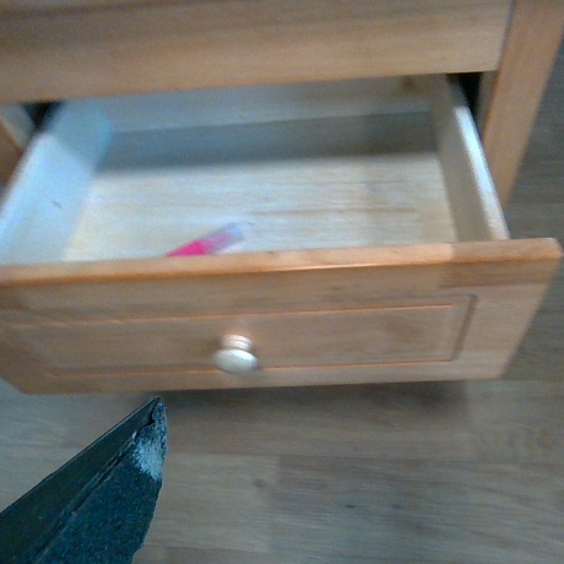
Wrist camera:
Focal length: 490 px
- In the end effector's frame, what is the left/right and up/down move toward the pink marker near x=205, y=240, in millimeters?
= left by 103, down by 93
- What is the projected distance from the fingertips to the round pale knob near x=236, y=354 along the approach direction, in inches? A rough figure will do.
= 6
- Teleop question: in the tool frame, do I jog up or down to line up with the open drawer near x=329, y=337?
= down
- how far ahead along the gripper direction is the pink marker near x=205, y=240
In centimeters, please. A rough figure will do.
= 31
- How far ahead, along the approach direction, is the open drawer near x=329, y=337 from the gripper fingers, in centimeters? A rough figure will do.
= 18
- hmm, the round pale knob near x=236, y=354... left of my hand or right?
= left
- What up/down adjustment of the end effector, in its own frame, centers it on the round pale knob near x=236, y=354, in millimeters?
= down by 107
